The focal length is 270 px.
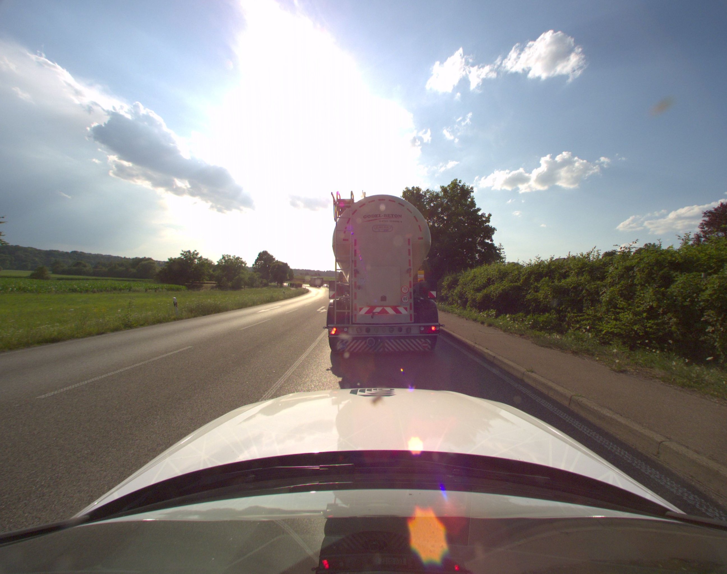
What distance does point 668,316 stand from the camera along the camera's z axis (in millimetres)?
4802

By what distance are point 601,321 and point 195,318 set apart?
15.5 metres

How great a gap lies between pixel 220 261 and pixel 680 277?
3374 inches

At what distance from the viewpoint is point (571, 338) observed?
6286 millimetres

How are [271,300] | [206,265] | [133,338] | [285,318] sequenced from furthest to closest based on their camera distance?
1. [206,265]
2. [271,300]
3. [285,318]
4. [133,338]

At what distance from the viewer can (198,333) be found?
29.7ft

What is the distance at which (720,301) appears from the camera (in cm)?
415

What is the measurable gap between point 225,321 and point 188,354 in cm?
654

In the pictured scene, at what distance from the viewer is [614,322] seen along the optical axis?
18.6 ft

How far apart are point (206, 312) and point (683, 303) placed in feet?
58.5

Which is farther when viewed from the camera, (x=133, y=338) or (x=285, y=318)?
(x=285, y=318)

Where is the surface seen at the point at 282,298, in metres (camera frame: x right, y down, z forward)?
(-9.87, 1.47, 31.08)

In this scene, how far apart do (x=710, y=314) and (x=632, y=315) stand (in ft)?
3.78

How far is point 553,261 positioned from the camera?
9.41 m

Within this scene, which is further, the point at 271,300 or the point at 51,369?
the point at 271,300

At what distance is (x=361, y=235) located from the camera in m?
6.27

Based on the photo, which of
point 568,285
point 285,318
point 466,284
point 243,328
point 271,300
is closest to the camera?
point 568,285

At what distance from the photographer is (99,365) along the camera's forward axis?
536 cm

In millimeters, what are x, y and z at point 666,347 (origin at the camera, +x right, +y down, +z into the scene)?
(5523, 1133, 5049)

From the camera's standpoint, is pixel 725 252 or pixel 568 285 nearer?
pixel 725 252

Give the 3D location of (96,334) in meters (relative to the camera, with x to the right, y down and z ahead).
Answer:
(-8.81, 1.57, 8.81)

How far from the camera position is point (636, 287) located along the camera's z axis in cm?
578

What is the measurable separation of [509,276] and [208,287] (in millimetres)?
78245
